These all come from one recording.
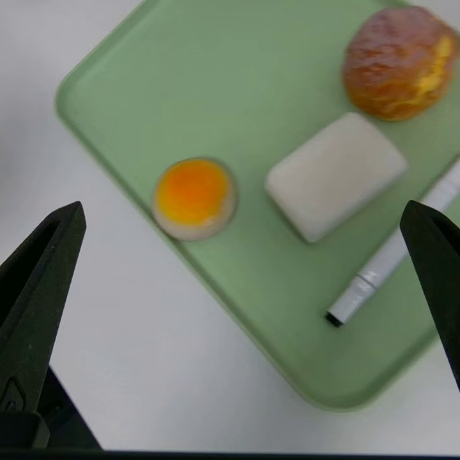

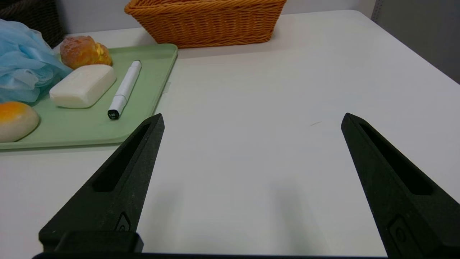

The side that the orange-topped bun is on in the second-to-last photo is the right.
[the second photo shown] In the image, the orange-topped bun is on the left.
